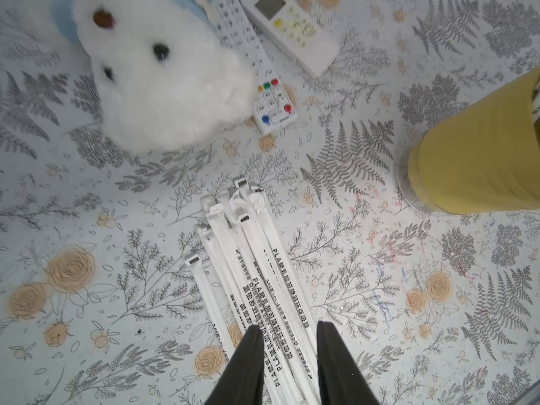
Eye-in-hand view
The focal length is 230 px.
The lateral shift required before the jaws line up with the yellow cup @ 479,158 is 16.6 centimetres right.
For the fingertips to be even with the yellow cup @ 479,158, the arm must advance 13.1 centimetres.
